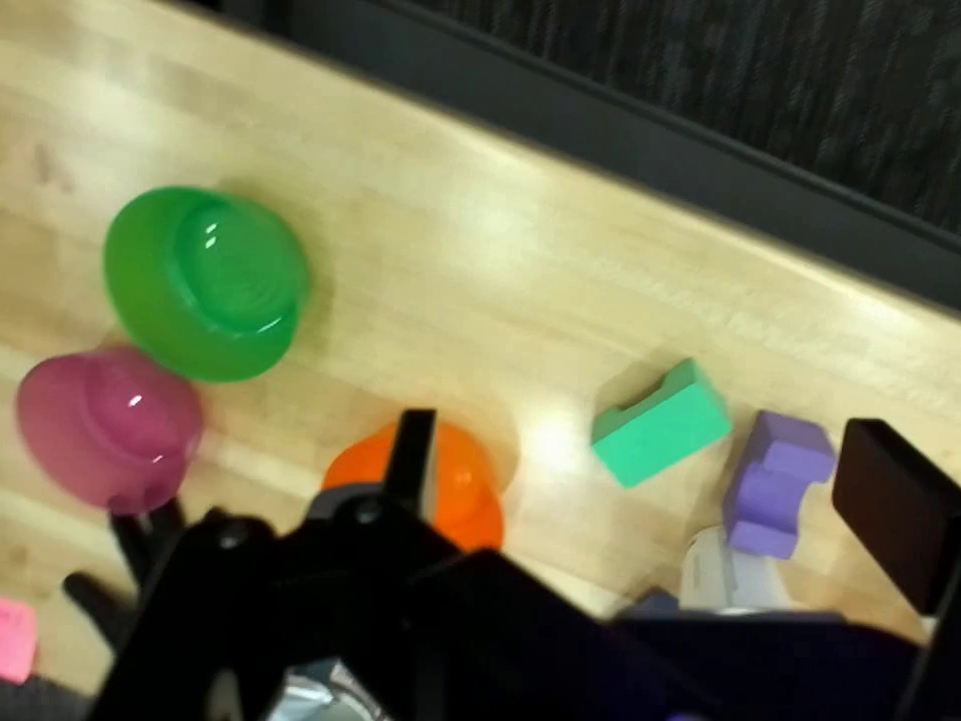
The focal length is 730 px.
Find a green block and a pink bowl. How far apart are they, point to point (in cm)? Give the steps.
Green block: pixel (650, 434), depth: about 42.2 cm
Pink bowl: pixel (107, 409), depth: about 52.8 cm
Gap across the image: about 36.9 cm
Depth gap = 52.8 - 42.2 = 10.6 cm
Total distance = sqrt(gap across the image^2 + depth gap^2) = sqrt(36.9^2 + 10.6^2) = 38.4 cm
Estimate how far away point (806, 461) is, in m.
0.41
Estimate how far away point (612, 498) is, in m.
0.49
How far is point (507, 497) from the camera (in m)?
0.50
